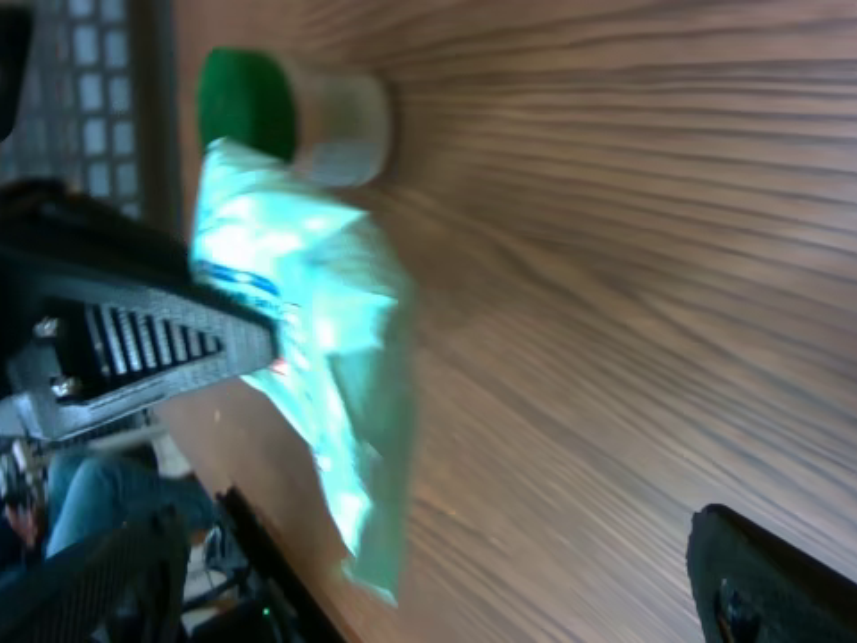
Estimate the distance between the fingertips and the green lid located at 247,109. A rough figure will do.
9 in

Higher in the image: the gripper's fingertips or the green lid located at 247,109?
the green lid located at 247,109

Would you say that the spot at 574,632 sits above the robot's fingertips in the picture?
no

